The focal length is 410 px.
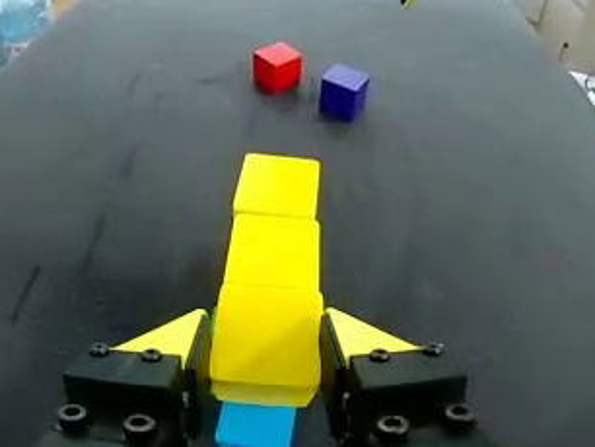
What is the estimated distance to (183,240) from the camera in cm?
24.5

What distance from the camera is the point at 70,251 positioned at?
0.230 metres

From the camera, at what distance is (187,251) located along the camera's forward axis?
9.46 inches

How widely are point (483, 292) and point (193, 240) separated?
18.2 cm

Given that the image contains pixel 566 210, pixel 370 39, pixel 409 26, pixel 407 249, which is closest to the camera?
pixel 407 249

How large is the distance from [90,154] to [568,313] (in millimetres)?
362

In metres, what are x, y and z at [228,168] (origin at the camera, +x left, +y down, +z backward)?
(0.049, -0.039, -0.284)

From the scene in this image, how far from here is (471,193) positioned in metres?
0.286

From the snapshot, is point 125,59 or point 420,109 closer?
point 420,109

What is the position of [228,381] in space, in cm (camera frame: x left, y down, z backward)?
(1.8, 4.4, -10.6)

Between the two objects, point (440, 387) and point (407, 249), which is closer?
point (440, 387)

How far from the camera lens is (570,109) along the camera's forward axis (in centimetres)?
37.0

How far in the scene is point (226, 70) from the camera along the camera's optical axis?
1.185 ft

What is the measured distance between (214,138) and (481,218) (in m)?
0.206

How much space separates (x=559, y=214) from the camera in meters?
0.278

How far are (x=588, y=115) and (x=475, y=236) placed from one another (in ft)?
0.868

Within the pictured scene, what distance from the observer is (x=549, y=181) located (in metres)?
0.299

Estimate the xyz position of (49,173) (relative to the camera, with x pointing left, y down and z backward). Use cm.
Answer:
(18.5, -3.2, -26.6)

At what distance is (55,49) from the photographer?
1.240 ft

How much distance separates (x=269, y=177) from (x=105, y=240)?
0.453 feet

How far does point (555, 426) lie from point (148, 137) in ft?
1.129

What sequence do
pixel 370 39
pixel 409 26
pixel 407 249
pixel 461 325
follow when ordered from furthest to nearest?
pixel 409 26 > pixel 370 39 > pixel 407 249 > pixel 461 325
